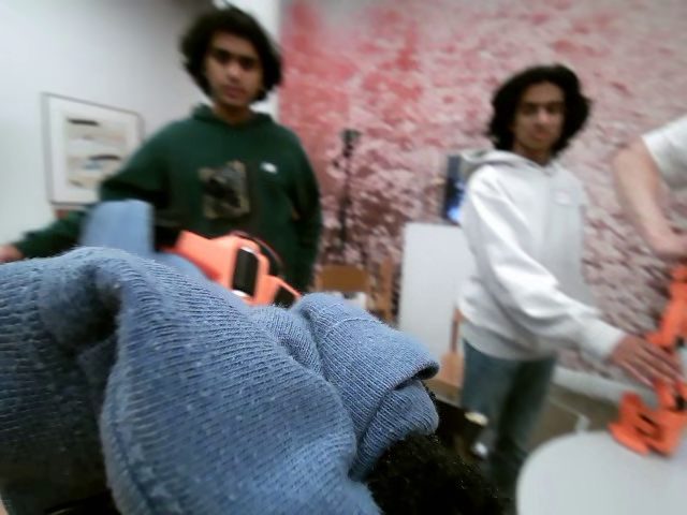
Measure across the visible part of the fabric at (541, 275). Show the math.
Physical size ≈ 50.9 cm
Edge pixels: (541, 166), (541, 356)
Size in the image = 356 - 166 = 190 px
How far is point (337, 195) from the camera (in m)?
3.151
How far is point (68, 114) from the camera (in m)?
3.079
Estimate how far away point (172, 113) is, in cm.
360.1
